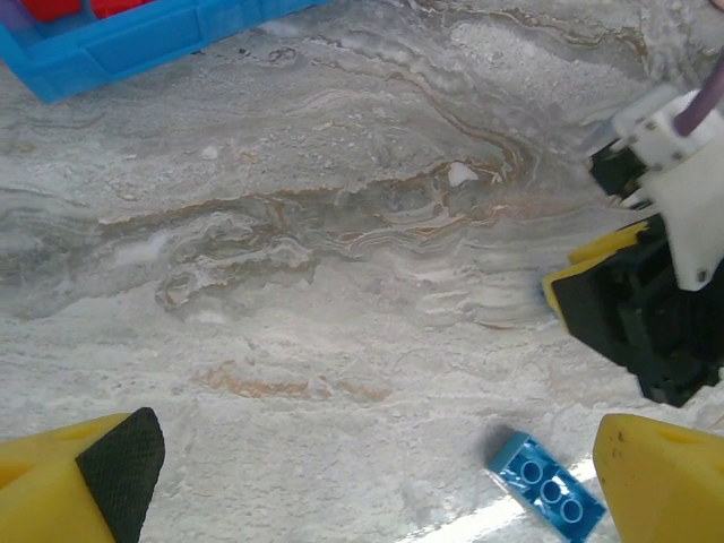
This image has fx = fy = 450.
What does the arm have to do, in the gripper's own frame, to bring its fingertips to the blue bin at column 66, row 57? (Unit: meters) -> 0.182 meters left, 0.075 meters up and 0.218 meters forward
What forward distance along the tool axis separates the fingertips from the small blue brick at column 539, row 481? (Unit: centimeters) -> 11.9 centimeters
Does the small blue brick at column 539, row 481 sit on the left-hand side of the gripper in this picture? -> no
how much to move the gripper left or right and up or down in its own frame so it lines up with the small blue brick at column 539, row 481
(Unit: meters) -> 0.101 meters right and 0.158 meters down
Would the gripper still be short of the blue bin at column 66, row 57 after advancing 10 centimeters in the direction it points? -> yes
